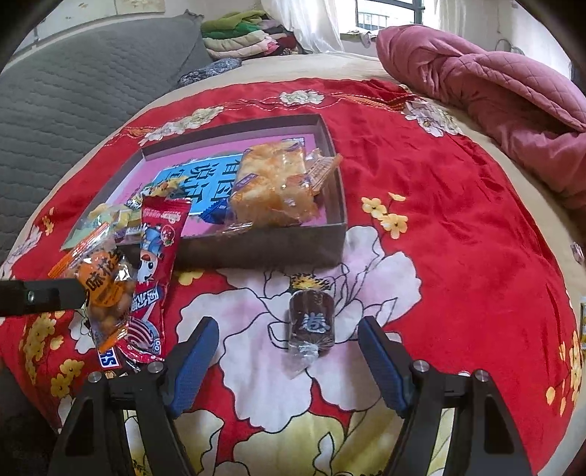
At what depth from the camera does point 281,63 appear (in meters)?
0.94

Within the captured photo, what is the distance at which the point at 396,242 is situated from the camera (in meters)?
0.17

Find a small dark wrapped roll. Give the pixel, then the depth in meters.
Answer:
(311,321), 0.112 meters

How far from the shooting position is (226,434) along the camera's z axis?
84 millimetres

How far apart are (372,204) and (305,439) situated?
18.2 centimetres

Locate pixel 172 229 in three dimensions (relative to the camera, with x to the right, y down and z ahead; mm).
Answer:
(-76, -7, 132)

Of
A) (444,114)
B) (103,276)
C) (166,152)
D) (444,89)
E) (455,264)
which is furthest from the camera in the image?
(444,89)

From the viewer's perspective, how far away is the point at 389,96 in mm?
380

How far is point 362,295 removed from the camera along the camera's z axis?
13.7 centimetres

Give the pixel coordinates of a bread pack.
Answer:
(273, 184)

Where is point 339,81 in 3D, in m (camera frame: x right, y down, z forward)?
(0.112, -0.382, 0.457)

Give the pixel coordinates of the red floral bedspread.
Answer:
(461, 229)

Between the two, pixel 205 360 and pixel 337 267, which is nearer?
pixel 205 360

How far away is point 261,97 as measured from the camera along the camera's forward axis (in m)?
0.45

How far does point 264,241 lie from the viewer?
0.15m

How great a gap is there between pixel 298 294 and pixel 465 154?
0.36 meters

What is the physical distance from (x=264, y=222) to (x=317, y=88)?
49.0 cm

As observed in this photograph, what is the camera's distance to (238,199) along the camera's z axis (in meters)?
0.12

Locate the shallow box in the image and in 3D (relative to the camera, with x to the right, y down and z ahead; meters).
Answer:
[262, 251], at (-0.021, 0.009, 0.156)

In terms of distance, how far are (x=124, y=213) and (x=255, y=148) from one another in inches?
6.09

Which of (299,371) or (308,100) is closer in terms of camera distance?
(299,371)
